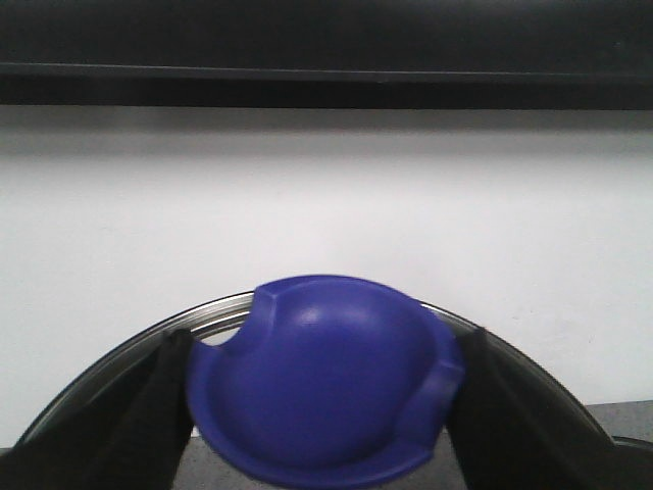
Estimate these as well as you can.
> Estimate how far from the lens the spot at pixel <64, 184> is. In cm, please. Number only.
35.8
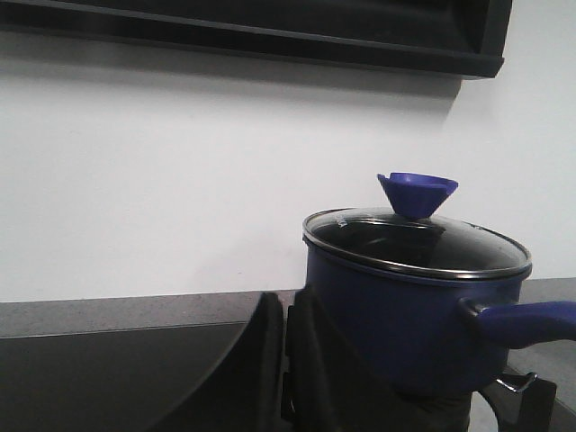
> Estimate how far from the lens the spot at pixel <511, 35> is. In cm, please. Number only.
62.7
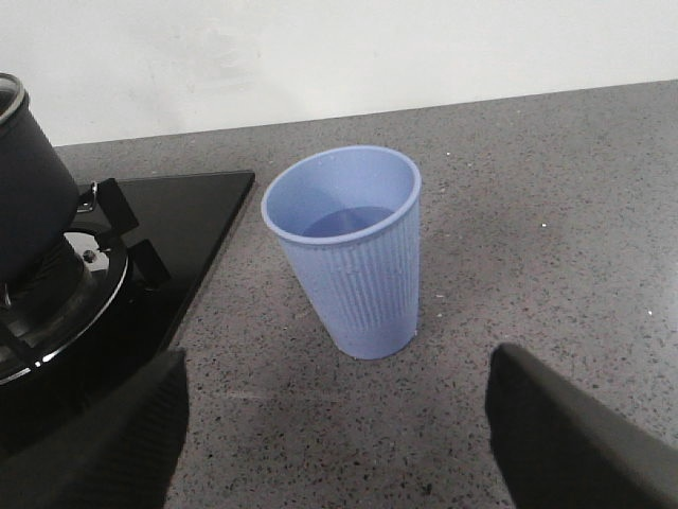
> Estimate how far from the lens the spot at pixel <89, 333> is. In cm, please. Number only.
36.9
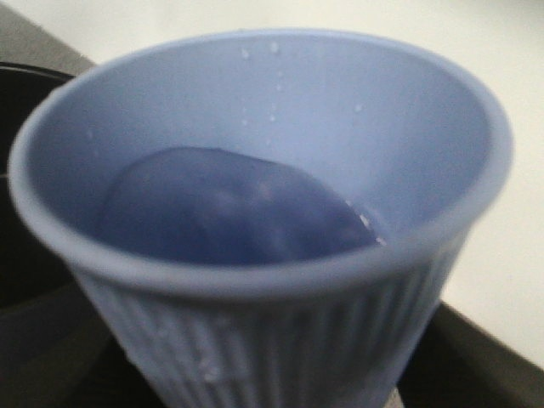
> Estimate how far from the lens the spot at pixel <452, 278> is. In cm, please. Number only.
39.6
